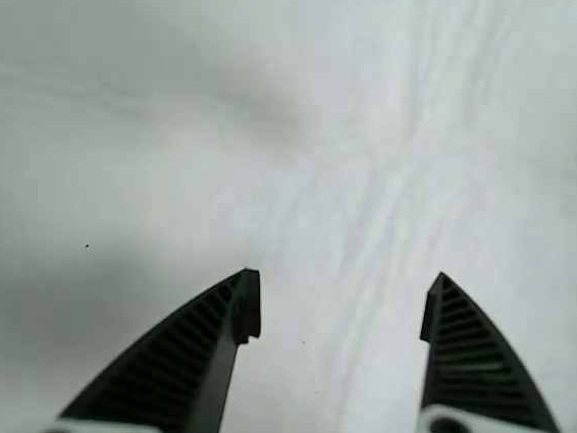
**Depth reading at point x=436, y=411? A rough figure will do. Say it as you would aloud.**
eight centimetres

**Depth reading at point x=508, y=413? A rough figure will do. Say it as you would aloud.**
eight centimetres

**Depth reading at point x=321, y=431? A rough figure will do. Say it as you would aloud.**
twenty-one centimetres

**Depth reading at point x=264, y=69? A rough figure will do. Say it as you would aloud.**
fifteen centimetres

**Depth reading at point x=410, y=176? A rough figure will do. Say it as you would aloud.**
seventeen centimetres

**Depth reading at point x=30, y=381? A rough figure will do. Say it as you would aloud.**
twenty centimetres

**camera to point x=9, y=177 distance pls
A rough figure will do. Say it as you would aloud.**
seventeen centimetres

